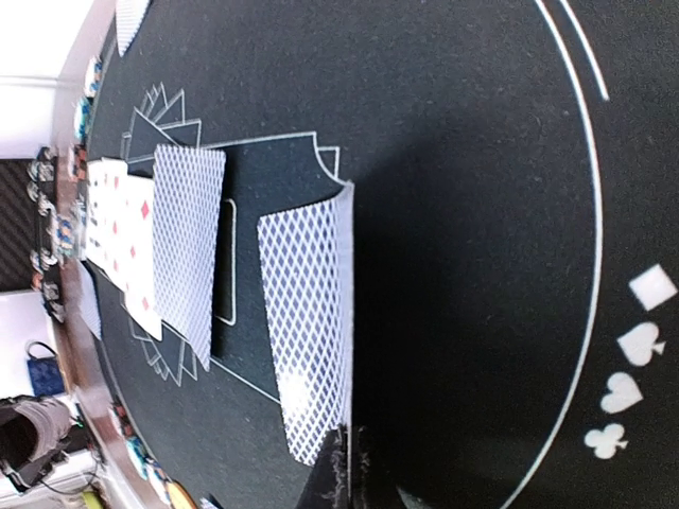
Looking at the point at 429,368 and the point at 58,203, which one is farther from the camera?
the point at 58,203

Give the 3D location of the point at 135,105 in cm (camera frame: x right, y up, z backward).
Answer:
(-12.8, 8.9, -18.2)

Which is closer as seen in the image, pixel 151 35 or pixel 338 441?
pixel 338 441

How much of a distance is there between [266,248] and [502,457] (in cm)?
8.6

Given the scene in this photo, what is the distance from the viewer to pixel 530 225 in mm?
62

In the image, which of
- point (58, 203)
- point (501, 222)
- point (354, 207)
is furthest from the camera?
point (58, 203)

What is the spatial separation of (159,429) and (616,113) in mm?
279

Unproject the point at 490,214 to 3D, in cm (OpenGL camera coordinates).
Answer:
(2.9, 0.7, -6.7)

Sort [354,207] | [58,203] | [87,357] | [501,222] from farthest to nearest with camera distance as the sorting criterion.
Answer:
[58,203]
[87,357]
[354,207]
[501,222]

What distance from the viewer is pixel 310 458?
0.105 m

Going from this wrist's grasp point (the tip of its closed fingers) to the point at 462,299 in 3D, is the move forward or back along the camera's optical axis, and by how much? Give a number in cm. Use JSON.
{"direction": "back", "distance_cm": 2.0}

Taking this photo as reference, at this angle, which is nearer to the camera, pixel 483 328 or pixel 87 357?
pixel 483 328

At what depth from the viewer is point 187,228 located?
13.9 centimetres

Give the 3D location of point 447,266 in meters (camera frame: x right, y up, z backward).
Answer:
(0.022, -0.003, -0.074)

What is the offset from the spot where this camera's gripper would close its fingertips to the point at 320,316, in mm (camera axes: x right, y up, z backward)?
(-8, 38, -1)

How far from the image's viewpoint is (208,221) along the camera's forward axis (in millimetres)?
124

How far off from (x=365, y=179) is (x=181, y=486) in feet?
0.815

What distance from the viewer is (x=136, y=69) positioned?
0.182 m

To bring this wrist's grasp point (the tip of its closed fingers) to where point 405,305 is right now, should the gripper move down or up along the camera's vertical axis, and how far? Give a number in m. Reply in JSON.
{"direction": "up", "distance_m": 0.042}

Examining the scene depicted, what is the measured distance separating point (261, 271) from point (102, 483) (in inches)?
39.86

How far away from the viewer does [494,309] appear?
0.068 meters

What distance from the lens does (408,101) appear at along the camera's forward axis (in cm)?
7.5

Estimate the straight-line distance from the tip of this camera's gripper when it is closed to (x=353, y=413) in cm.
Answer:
1.0

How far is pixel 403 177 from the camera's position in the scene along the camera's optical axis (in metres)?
0.078

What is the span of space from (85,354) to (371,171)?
0.499 m

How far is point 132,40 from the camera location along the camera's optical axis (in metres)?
0.191

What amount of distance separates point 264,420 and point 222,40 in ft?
0.479
